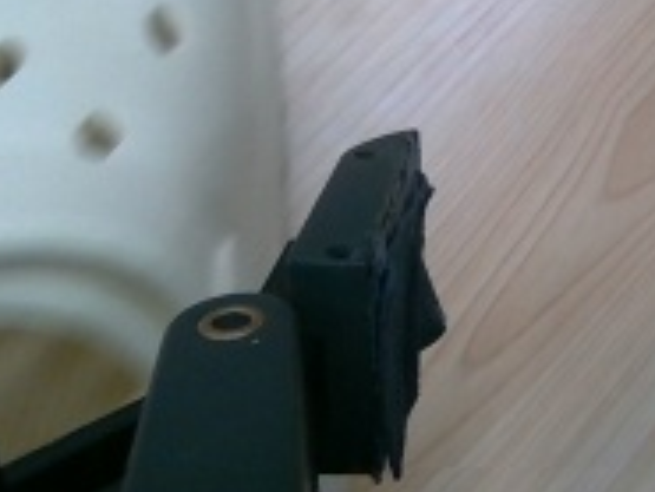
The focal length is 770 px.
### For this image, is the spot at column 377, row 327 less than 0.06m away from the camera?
Nope.

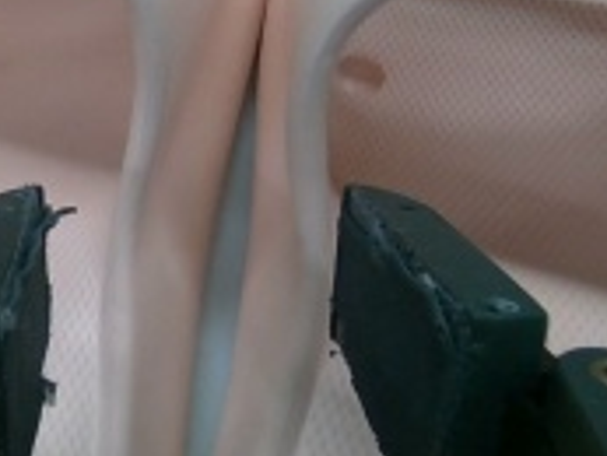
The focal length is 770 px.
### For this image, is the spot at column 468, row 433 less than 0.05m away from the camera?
Nope.

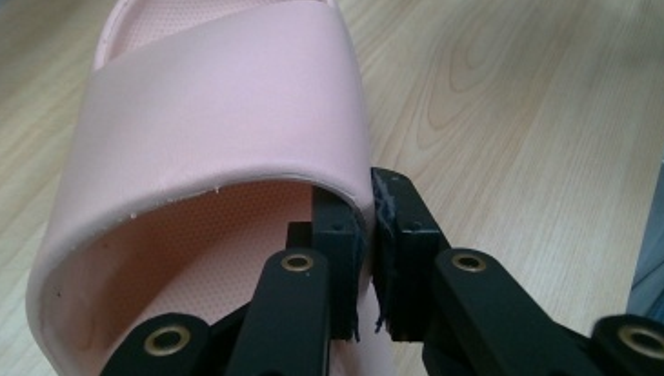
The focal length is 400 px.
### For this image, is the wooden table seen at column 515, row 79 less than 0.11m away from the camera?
Nope.

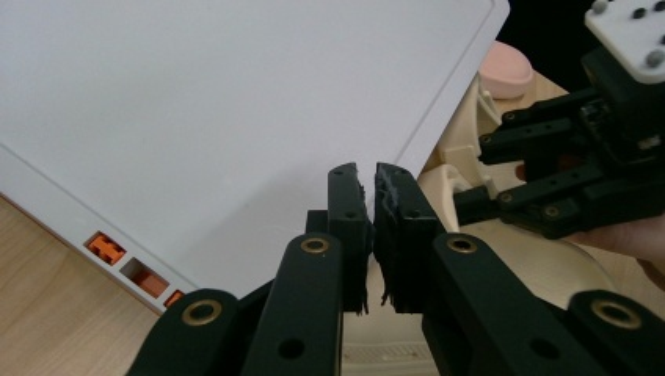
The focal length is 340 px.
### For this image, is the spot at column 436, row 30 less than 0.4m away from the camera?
Yep.

